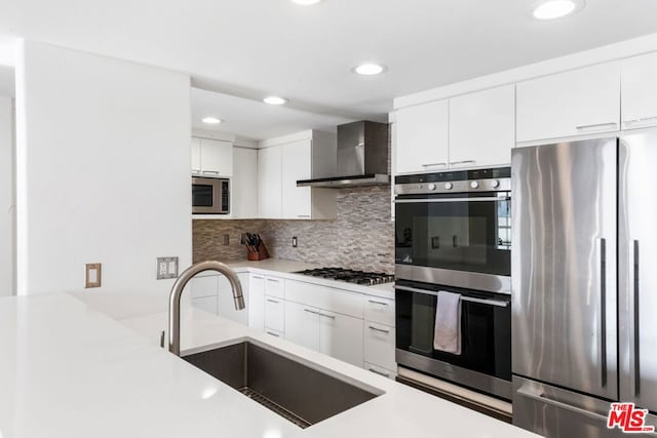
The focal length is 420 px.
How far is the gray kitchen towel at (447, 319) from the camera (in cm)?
243.4
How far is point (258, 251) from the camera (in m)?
4.844
